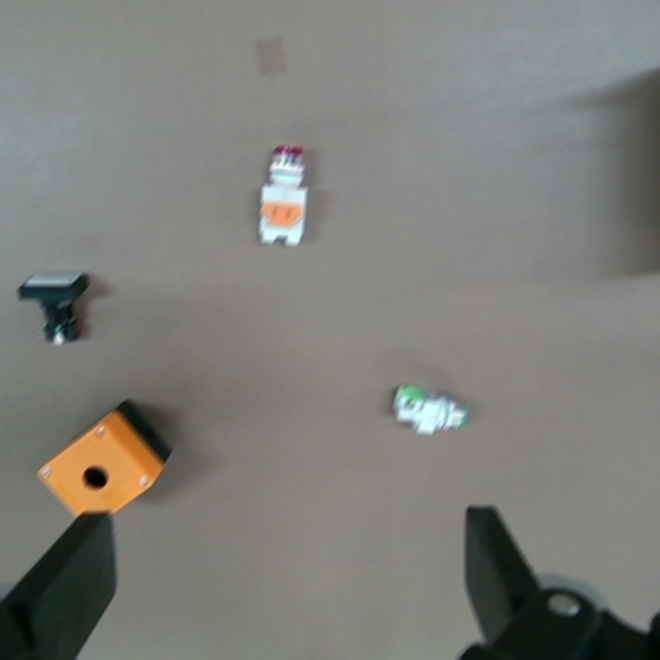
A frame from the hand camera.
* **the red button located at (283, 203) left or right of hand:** left
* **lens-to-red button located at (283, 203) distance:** 20.2 in
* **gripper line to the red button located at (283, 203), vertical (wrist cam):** up 4.4 in
